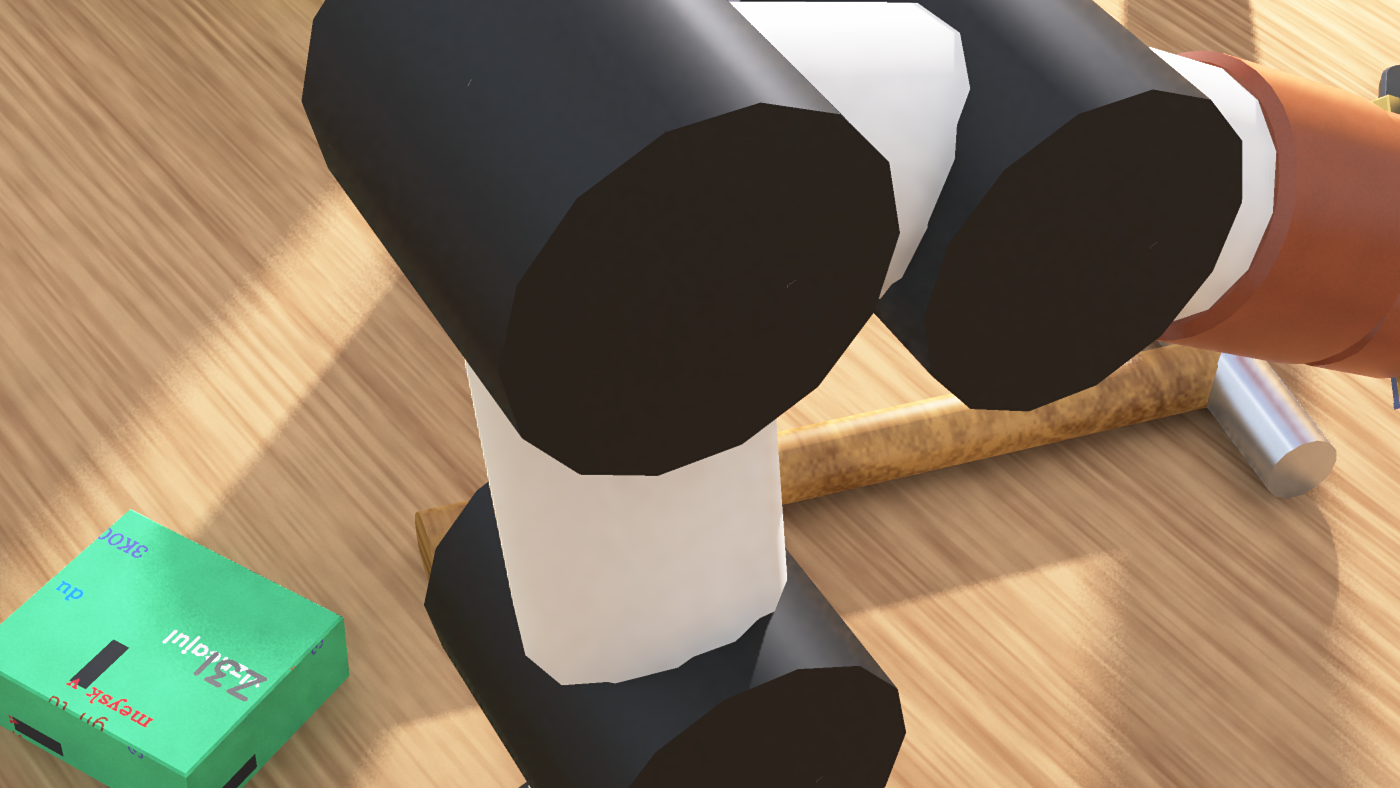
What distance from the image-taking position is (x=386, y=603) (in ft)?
2.546

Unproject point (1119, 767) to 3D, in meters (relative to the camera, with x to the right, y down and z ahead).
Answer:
(0.130, 0.116, 0.736)

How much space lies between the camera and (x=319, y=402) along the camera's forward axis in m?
0.846

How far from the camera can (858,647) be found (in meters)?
0.562

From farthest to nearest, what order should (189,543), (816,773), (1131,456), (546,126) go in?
(1131,456) > (189,543) > (816,773) > (546,126)

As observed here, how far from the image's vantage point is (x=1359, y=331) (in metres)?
0.600

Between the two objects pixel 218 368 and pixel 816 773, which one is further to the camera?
pixel 218 368

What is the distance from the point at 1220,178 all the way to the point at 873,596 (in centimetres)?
29.2

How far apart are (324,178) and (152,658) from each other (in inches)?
11.01

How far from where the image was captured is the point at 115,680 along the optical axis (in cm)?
71.0

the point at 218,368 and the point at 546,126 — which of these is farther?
the point at 218,368

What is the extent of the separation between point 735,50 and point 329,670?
36.1cm

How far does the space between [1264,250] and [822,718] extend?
0.153 m

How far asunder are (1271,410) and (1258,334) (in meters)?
0.244

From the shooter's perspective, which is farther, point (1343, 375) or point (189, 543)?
point (1343, 375)

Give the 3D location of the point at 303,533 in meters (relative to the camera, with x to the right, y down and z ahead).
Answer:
(-0.134, 0.047, 0.798)

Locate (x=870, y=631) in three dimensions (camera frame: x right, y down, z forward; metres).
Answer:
(0.056, 0.078, 0.774)

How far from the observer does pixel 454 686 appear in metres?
0.751

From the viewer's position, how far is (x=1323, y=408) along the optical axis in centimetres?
86.2

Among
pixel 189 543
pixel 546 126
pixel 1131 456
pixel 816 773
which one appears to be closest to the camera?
pixel 546 126

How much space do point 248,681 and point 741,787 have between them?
0.216m

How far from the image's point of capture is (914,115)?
487 mm

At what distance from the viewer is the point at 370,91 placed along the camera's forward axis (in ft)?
1.491
